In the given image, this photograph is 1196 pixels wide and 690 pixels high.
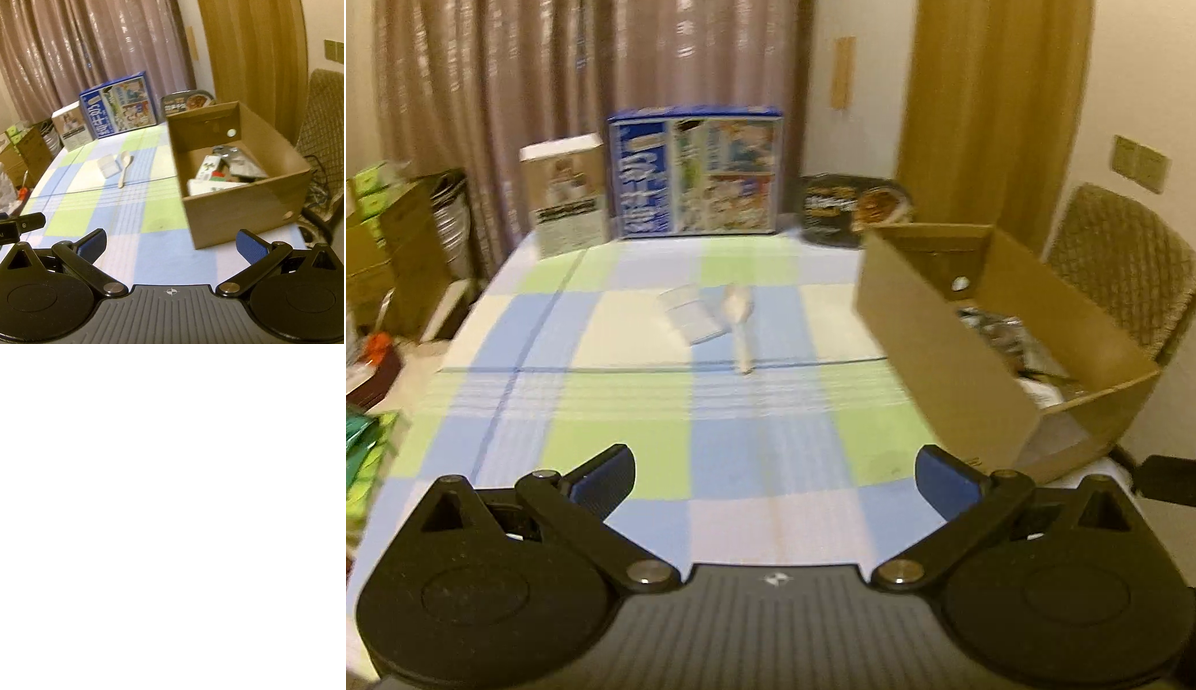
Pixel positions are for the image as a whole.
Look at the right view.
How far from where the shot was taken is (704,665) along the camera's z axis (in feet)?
0.138

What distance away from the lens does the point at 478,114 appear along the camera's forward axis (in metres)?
1.153

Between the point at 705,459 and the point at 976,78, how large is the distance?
88.4 centimetres

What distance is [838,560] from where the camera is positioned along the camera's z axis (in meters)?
0.303

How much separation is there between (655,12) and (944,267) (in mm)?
1387

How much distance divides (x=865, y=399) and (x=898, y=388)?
0.147ft

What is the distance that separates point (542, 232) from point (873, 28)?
0.858 metres

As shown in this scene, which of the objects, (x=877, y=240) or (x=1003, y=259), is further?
(x=1003, y=259)

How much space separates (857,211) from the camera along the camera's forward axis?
706 mm

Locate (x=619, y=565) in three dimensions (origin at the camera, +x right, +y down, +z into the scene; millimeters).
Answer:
(-25, 36, 61)

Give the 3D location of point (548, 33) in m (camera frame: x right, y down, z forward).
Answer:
(-0.786, -1.092, 1.062)

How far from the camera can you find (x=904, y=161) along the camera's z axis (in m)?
0.808

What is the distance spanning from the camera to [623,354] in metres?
0.491

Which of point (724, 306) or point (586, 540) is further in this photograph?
point (724, 306)

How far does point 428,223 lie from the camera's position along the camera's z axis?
3.337ft

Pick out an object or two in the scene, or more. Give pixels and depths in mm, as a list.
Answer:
- cardboard box [952,347]: 364 mm
- spoon [739,323]: 545 mm

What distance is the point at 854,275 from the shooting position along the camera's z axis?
0.668 meters

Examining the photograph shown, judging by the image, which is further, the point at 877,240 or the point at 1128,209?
the point at 1128,209
